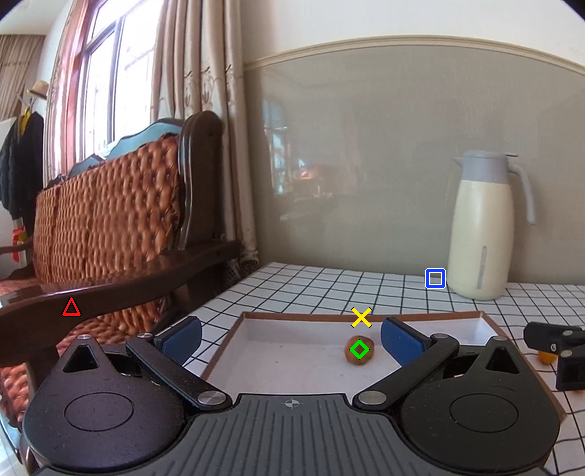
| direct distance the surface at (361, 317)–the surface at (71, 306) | 40.2 cm |
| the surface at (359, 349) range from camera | 30.0 cm |
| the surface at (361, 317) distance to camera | 33.3 cm |
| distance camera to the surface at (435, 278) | 54.4 cm |
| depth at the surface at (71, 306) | 28.8 cm |
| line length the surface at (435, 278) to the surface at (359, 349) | 34.4 cm |
